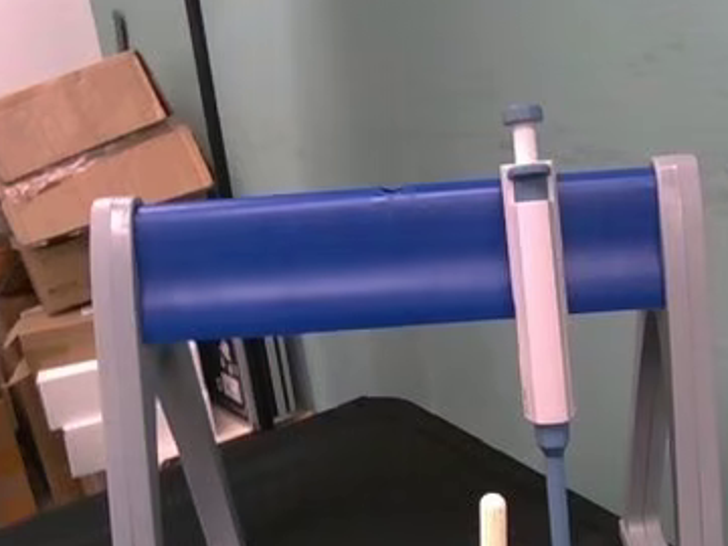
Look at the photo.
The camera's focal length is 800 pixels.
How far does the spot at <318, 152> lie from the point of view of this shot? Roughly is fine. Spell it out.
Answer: One hundred forty-one centimetres.
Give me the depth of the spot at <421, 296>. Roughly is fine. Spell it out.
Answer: Thirty-nine centimetres.
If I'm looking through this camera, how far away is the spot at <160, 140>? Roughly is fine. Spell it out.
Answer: One hundred sixty-eight centimetres.
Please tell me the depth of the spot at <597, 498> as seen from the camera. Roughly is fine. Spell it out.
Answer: Ninety-eight centimetres.
